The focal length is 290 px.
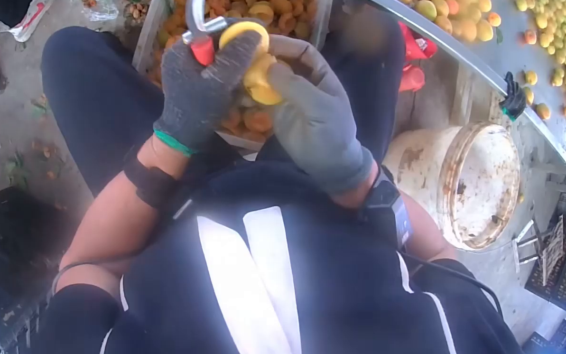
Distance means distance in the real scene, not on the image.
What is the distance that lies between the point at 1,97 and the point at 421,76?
4.255ft

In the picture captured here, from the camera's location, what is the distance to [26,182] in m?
0.656

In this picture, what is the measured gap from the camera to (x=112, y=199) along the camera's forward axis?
0.255 meters

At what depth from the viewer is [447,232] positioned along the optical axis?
1.986ft

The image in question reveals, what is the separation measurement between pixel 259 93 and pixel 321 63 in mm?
64

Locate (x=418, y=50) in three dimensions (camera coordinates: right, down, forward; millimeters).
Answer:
(402, -344, 714)

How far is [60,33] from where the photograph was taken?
0.274 m

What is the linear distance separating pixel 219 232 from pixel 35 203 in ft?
2.796

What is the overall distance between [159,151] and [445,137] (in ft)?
2.193

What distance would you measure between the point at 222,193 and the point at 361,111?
212mm

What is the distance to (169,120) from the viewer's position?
245 mm

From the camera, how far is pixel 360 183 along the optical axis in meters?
0.273

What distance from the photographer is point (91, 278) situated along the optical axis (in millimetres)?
230

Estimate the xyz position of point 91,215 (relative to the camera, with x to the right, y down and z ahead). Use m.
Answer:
(-0.196, 0.044, 0.256)

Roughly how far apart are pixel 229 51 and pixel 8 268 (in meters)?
0.673

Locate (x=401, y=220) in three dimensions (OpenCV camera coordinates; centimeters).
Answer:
(10.8, 3.9, 24.6)

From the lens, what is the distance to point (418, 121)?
0.908 meters

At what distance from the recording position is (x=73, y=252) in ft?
0.801
